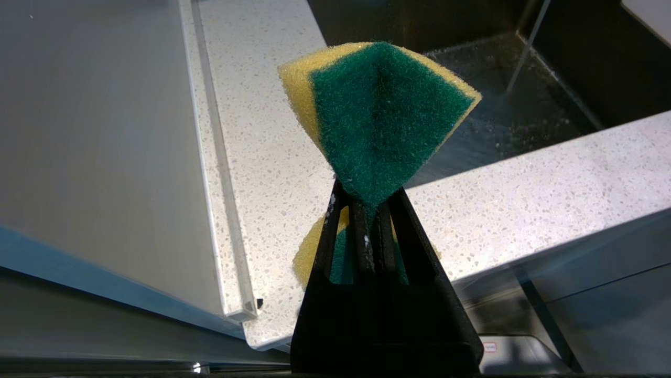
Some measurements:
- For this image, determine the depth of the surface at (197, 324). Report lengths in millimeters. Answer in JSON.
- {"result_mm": 233}
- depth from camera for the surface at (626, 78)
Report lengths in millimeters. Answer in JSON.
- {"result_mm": 538}
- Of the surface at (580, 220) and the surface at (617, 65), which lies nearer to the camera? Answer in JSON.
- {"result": "surface at (580, 220)"}
